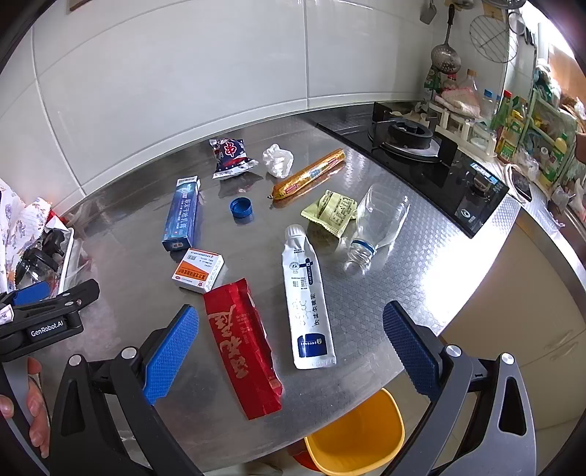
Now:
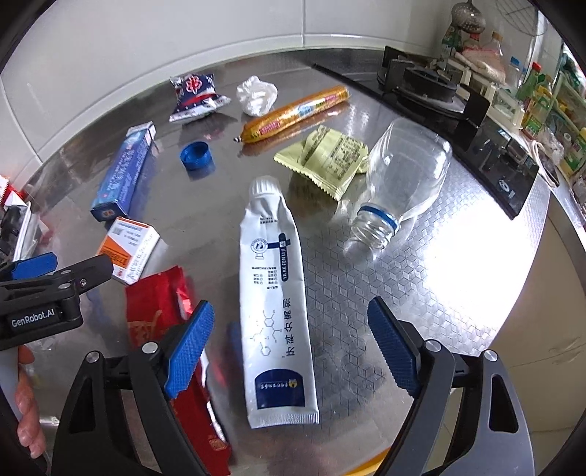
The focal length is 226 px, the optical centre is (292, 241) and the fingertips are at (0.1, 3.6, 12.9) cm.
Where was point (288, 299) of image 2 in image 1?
[313, 294]
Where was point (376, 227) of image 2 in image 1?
[362, 252]
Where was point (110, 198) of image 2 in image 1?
[181, 234]
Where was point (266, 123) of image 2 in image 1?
[289, 185]
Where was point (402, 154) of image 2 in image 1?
[376, 207]
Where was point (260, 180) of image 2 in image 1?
[292, 227]
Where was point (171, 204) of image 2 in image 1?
[227, 241]
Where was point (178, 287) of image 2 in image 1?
[247, 291]
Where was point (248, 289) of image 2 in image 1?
[290, 289]
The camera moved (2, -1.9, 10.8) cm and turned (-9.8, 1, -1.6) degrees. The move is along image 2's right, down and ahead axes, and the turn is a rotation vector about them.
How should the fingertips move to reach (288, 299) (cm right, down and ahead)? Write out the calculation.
Match in image 1: (313, 294)
Lens distortion: small
Corrected for the turn = (313, 294) rotated by (9.8, -1, 1.6) degrees = (308, 255)
Shift in y = 255 − 299 = -44 px
Pixels from centre = 255 − 241 = 14 px
Depth = (focal length × move down − pixels from centre × move ahead) ÷ shift = (226 × (-1.9) − 14 × 10.8) ÷ (-44) = (-429.4 − 151.2) ÷ (-44) = -580.6 ÷ (-44) = 13.2 cm
Right of the camera = (x − centre x) × depth ÷ focal length = (288 − 292) × 13.2 ÷ 226 = -0.2 cm
Down from the camera = (y − centre y) × depth ÷ focal length = (299 − 241) × 13.2 ÷ 226 = 3.4 cm
From the fingertips = (right, down, depth) − fingertips = (-0.2, 3.4, 13.2) − (0.1, 3.6, 12.9) = (-0.3, -0.2, 0.3) cm
Is that point where the fingertips would close? yes
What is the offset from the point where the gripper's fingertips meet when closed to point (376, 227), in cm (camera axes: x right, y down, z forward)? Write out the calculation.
Match in image 1: (362, 252)
Lens distortion: small
Corrected for the turn = (362, 252) rotated by (9.8, -1, 1.6) degrees = (358, 215)
Shift in x = 358 − 376 = -18 px
Pixels from centre = 358 − 292 = 66 px
Depth = (focal length × move right − pixels from centre × move ahead) ÷ shift = (226 × 2 − 66 × 10.8) ÷ (-18) = (452 − 712.8) ÷ (-18) = -260.8 ÷ (-18) = 14.5 cm
Right of the camera ≈ 5.6 cm
Down from the camera ≈ -0.9 cm
From the fingertips = (right, down, depth) − fingertips = (5.6, -0.9, 14.5) − (0.1, 3.6, 12.9) = (5.5, -4.5, 1.6) cm
Is that point where the fingertips would close? no
